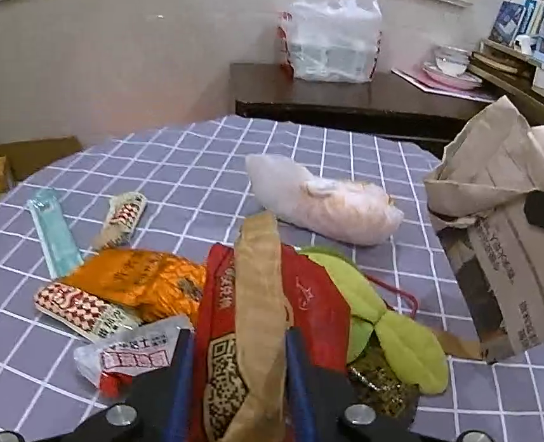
Q1. How much more distant from the viewpoint is point column 148, row 185 than point column 484, row 333?
(A) 35 centimeters
(B) 15 centimeters
(C) 9 centimeters
(D) 23 centimeters
A1. B

Q2. What's the range from the camera to point column 497, row 348?
(A) 20 centimeters
(B) 41 centimeters
(C) 84 centimeters
A2. A

Q3. Tell me the distance between the camera and point column 67, row 150.
(A) 119 centimeters
(B) 254 centimeters
(C) 26 centimeters
(D) 56 centimeters
A3. A

Q4. From where this photo was taken, how far away is point column 329, row 193?
(A) 9 centimeters
(B) 29 centimeters
(C) 16 centimeters
(D) 5 centimeters
A4. B

Q5. Point column 62, row 123 is how far from point column 67, row 150?
(A) 10 centimeters
(B) 15 centimeters
A5. A

Q6. From where this photo was taken, how far away is point column 62, row 123?
(A) 66 centimeters
(B) 200 centimeters
(C) 38 centimeters
(D) 115 centimeters
A6. D

Q7. How far do you reckon point column 148, row 185 is from point column 497, row 348?
(A) 60 centimeters
(B) 17 centimeters
(C) 32 centimeters
A7. C

